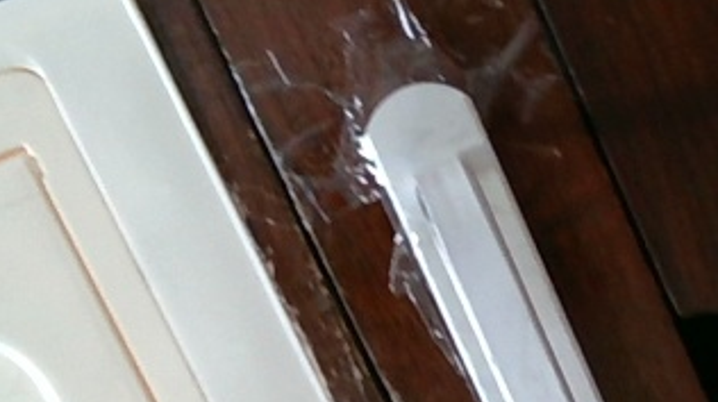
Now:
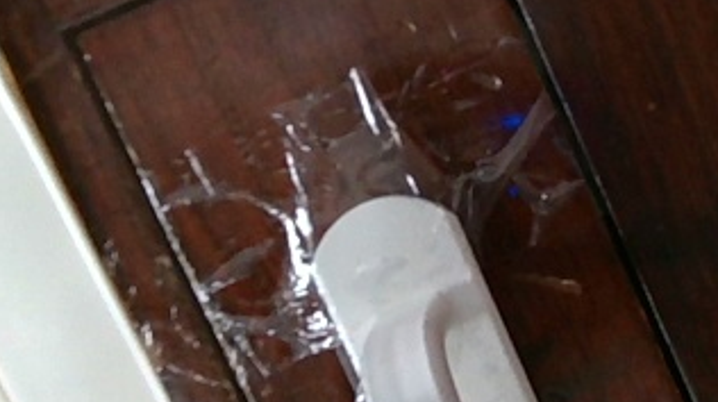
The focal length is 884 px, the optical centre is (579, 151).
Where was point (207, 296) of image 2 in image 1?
[283, 161]
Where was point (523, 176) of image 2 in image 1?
[518, 70]
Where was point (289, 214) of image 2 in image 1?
[346, 98]
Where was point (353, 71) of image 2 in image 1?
out of view
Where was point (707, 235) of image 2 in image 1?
[650, 112]
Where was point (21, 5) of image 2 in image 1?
out of view
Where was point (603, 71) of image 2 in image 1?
out of view
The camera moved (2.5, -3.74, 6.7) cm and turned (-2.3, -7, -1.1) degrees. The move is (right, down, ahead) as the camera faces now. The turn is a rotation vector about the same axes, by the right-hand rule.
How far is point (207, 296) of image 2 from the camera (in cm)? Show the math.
Match in image 1: (283, 161)
Lens distortion: small
Corrected for the turn = (283, 161) rotated by (2.3, 7, 1.1) degrees = (399, 121)
Shift in x = 399 - 207 = 192 px
Pixels from centre = 399 - 579 = -180 px
Depth = (focal length * move right - pixels from centre * move ahead) / shift = (884 * 2.5 - (-180) * 6.7) / 192 = (2210 - (-1206)) / 192 = 3416 / 192 = 17.8 cm
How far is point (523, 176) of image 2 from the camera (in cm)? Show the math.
Match in image 1: (518, 70)
Lens distortion: small
Corrected for the turn = (518, 70) rotated by (2.3, 7, 1.1) degrees = (628, 34)
Shift in y = 34 - 176 = -142 px
Pixels from centre = 34 - 151 = -117 px
Depth = (focal length * move down - pixels from centre * move ahead) / shift = (884 * (-3.74) - (-117) * 6.7) / (-142) = (-3306.16 - (-783.9)) / (-142) = -2522.26 / (-142) = 17.8 cm
